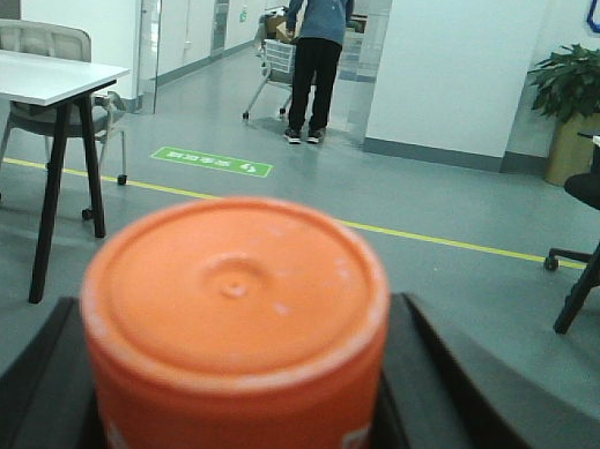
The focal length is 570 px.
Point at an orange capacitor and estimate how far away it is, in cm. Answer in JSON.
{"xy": [236, 323], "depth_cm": 7.5}
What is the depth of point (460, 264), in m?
2.615
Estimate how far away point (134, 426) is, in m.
0.073
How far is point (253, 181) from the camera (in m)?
3.384
